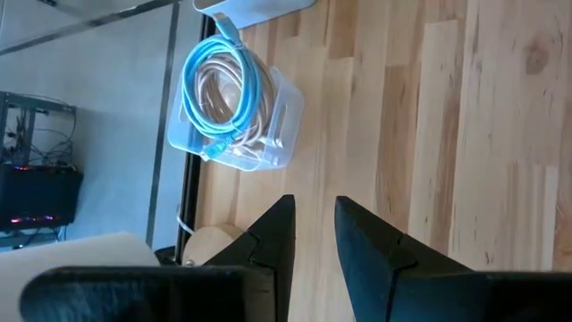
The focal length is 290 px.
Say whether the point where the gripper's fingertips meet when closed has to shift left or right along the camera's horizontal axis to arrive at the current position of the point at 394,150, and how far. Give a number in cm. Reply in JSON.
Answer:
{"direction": "right", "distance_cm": 12.4}

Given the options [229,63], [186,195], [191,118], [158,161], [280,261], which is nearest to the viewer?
[280,261]

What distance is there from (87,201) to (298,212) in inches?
102.93

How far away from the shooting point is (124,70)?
90.32 inches

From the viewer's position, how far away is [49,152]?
8.526ft

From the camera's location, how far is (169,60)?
2.005m

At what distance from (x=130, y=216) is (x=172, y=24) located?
4.584ft

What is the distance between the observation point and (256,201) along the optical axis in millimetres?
465

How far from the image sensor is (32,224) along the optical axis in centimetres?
220.0

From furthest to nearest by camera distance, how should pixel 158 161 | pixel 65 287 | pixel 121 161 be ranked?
pixel 121 161 > pixel 158 161 > pixel 65 287

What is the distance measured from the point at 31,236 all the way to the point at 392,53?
10.016 feet

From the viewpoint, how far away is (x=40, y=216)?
2240mm

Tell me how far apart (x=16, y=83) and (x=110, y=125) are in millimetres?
2180

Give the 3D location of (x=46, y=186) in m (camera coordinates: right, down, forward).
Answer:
(-1.911, 0.181, 2.258)

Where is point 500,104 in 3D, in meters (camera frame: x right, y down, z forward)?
(0.230, -0.064, 0.310)

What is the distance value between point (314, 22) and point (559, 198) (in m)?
0.370

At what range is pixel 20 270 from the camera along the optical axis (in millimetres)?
254

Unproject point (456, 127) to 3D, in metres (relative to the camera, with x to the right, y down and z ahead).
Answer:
(0.193, -0.041, 0.330)

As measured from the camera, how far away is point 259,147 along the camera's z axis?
0.415m

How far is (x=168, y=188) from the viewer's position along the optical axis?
1.886 meters

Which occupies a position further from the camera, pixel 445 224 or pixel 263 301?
pixel 445 224

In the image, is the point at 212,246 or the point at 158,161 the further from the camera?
the point at 158,161

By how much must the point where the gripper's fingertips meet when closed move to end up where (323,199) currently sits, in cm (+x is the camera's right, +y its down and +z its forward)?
(3.9, 3.2, 29.8)

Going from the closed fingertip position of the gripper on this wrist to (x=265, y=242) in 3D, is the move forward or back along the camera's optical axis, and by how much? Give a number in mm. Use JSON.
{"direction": "back", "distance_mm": 41}

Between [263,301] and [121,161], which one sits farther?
[121,161]

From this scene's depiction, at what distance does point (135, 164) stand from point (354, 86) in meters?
2.088

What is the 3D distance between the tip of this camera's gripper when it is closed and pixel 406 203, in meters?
0.278
